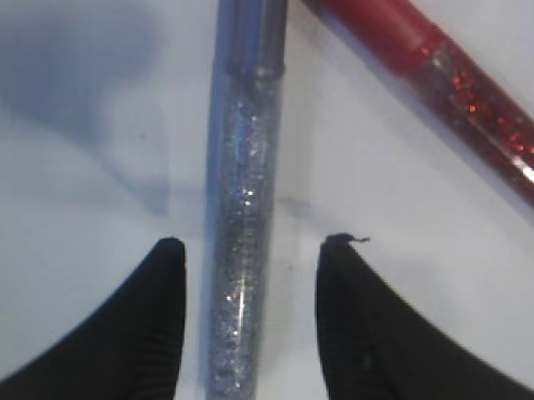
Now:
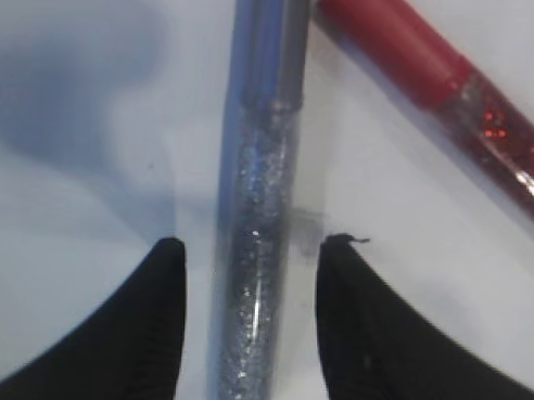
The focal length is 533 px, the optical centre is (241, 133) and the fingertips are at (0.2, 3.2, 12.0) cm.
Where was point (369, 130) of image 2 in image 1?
[348, 97]
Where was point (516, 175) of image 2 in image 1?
[487, 136]
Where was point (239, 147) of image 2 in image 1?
[225, 113]
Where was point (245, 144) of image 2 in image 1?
[231, 110]
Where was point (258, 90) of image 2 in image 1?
[242, 58]
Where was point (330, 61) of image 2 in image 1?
[310, 31]
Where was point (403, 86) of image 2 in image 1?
[378, 53]
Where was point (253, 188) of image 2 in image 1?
[239, 151]
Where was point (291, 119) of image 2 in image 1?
[274, 85]
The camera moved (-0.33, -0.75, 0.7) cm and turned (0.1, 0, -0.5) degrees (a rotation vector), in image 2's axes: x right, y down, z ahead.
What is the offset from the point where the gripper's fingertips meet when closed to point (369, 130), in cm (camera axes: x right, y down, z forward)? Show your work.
Same point in image 1: (348, 97)
Lens distortion: small
Without the rotation = (348, 97) rotated by (-0.1, 0, 0.5) degrees = (348, 99)
Parallax in y = 99 - 130 = -31 px
Pixels from centre = 99 - 133 = -34 px
Depth = (focal length · move down - pixels from centre · move ahead) / parallax = (533 · (-0.75) - (-34) · 0.7) / (-31) = (-399.75 - (-23.8)) / (-31) = -375.95 / (-31) = 12.1 cm
Right of the camera = (x - centre x) · depth / focal length = (369 - 241) · 12.1 / 533 = 2.9 cm
Down from the camera = (y - centre y) · depth / focal length = (130 - 133) · 12.1 / 533 = -0.1 cm
Offset = (right, down, depth) - fingertips = (2.9, -0.1, 12.1) - (0.2, 3.2, 12.0) = (2.7, -3.3, 0.1) cm
If I closed now, would that point be between the fingertips? no
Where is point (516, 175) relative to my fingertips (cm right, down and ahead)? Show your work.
Same point in image 1: (487, 136)
Lens distortion: small
Without the rotation = (487, 136) rotated by (-0.1, 0, 0.5) degrees = (487, 139)
Parallax in y = 139 - 175 = -36 px
Pixels from centre = 139 - 133 = 6 px
Depth = (focal length · move down - pixels from centre · move ahead) / parallax = (533 · (-0.75) - 6 · 0.7) / (-36) = (-399.75 - 4.2) / (-36) = -403.95 / (-36) = 11.2 cm
Right of the camera = (x - centre x) · depth / focal length = (516 - 241) · 11.2 / 533 = 5.8 cm
Down from the camera = (y - centre y) · depth / focal length = (175 - 133) · 11.2 / 533 = 0.9 cm
Offset = (right, down, depth) - fingertips = (5.8, 0.9, 11.2) - (0.2, 3.2, 12.0) = (5.6, -2.3, -0.8) cm
If I closed now, would that point be between the fingertips? no
